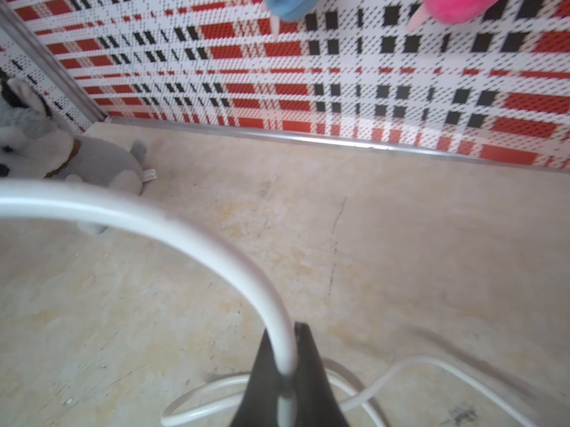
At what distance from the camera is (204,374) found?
0.932ft

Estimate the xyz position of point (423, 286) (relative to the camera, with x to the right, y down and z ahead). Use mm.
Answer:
(164, 81, 286)

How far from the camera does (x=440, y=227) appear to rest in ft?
1.048

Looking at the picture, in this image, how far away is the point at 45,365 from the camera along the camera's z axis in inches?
13.01

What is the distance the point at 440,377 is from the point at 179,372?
28.7cm

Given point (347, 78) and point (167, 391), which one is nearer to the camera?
point (167, 391)

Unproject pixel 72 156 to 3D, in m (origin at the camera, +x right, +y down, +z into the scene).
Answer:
(-0.335, -0.084, 0.375)

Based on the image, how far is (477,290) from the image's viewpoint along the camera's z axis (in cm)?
27.2

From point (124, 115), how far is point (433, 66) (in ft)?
2.634

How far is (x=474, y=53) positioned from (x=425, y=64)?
5.5 centimetres

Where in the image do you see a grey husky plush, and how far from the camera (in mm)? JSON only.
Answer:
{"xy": [33, 148], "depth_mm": 323}

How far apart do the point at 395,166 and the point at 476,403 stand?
0.288m

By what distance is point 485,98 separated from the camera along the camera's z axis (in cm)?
33.7

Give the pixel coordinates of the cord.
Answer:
[162, 218]

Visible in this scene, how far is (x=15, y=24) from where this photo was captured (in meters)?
0.542

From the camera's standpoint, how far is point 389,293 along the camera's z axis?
0.289 m

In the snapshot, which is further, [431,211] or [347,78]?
[347,78]

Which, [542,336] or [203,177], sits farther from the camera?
[203,177]

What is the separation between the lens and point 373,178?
1.262 ft
